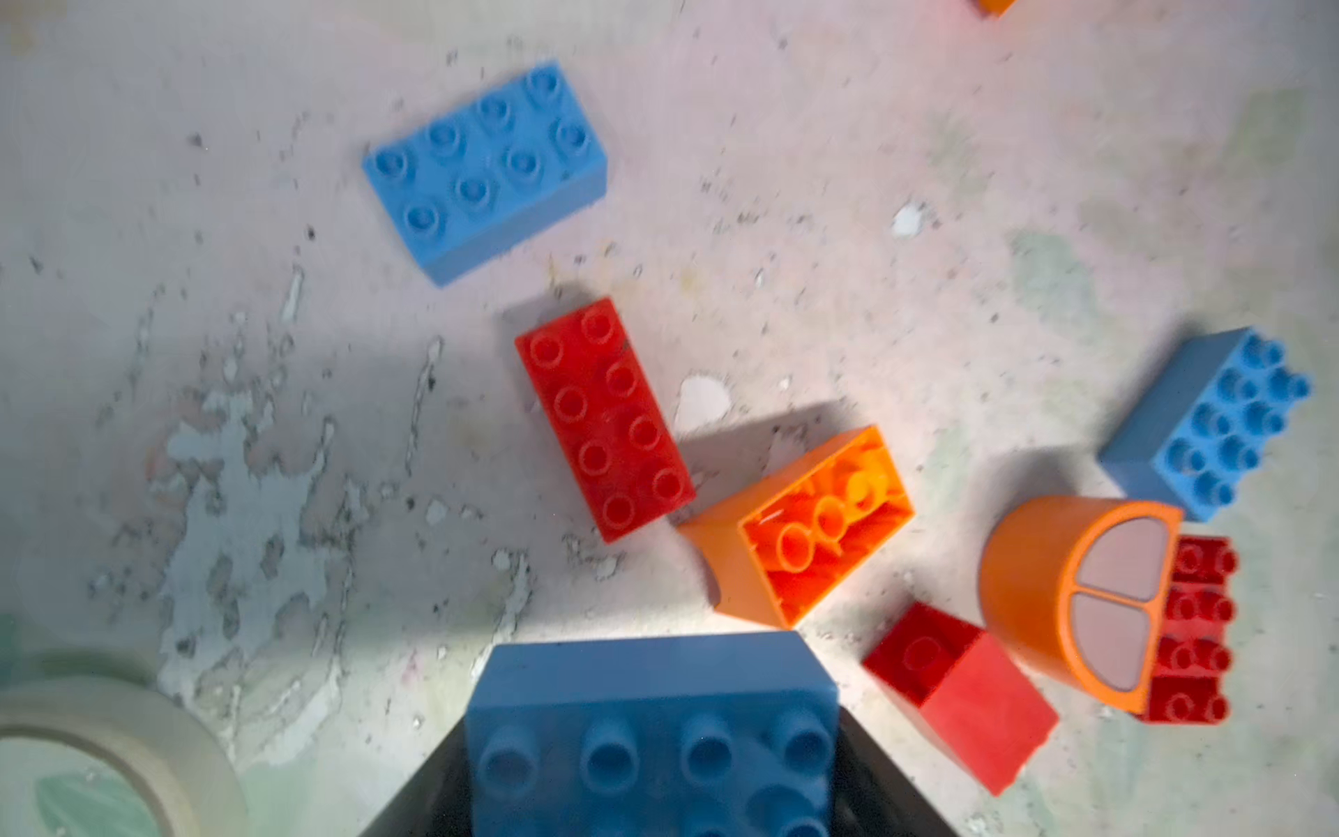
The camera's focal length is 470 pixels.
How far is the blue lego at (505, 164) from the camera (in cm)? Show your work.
Physical size ≈ 6.2 cm
Opposite edges: (395, 225), (586, 120)
Size in pixels = √((586 - 395)² + (225 - 120)²) = 218 px
Depth = focal length × physical size / size in pixels = 470 × 6.2 / 218 = 13.4 cm
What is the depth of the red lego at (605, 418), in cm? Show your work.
Physical size ≈ 6.2 cm
Opposite edges: (560, 318), (652, 520)
Size in pixels = √((652 - 560)² + (520 - 318)²) = 222 px
Depth = focal length × physical size / size in pixels = 470 × 6.2 / 222 = 13.1 cm
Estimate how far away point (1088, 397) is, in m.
0.18
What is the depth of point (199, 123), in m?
0.14
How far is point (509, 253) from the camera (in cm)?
15.4
